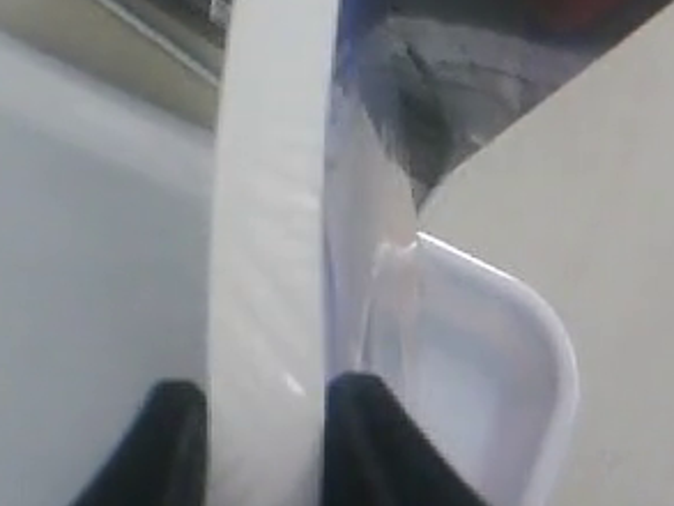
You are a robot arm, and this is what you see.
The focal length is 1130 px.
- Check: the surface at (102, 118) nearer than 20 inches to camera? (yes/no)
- Yes.
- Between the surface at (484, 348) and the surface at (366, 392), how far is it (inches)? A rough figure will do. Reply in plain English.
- Estimated: 9 inches.
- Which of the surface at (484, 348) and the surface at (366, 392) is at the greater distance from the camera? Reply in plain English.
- The surface at (484, 348) is the more distant one.
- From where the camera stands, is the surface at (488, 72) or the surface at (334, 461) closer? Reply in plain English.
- Looks like the surface at (334, 461).
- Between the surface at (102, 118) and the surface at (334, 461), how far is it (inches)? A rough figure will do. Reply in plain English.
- Approximately 9 inches.
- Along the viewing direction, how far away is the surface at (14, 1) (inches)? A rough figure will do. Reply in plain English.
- Depth: 13 inches.
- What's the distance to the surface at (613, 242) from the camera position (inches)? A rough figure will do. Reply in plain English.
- About 14 inches from the camera.
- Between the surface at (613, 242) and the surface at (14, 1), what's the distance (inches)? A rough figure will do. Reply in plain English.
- Approximately 8 inches.
